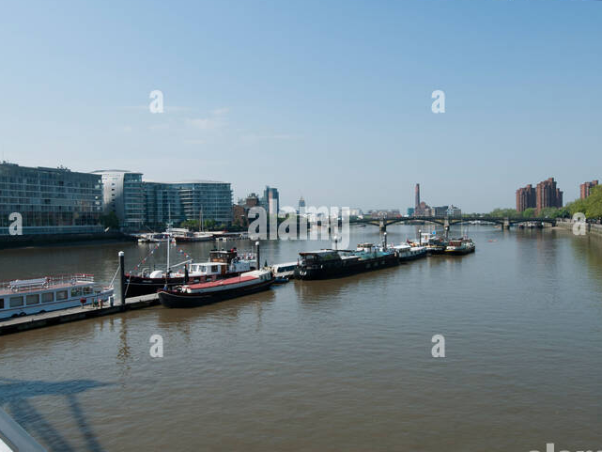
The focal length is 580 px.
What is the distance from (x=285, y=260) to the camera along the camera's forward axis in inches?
2131

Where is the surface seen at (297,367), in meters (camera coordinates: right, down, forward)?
(-0.11, 4.03, 15.89)

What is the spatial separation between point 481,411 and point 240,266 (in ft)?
82.9

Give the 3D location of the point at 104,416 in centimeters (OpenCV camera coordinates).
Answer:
(-430, 421, 1230)

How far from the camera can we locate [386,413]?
12.1m

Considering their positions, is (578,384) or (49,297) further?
(49,297)

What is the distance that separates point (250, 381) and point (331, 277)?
2446cm

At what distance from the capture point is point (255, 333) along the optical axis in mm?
21363

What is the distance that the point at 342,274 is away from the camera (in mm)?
39983

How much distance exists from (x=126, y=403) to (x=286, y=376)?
417cm

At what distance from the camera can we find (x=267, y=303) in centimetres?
2842

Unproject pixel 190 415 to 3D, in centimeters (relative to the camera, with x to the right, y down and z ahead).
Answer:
(-240, 414, 1215)

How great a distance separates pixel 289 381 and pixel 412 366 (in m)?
3.57

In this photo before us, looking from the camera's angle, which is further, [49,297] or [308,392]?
[49,297]

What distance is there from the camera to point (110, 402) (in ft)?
43.4

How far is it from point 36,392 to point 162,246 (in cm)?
6582

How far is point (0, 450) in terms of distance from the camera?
328cm

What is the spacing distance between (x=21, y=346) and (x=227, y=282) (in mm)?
12348

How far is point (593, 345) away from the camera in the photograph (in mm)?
18106

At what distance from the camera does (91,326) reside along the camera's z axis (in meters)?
22.5
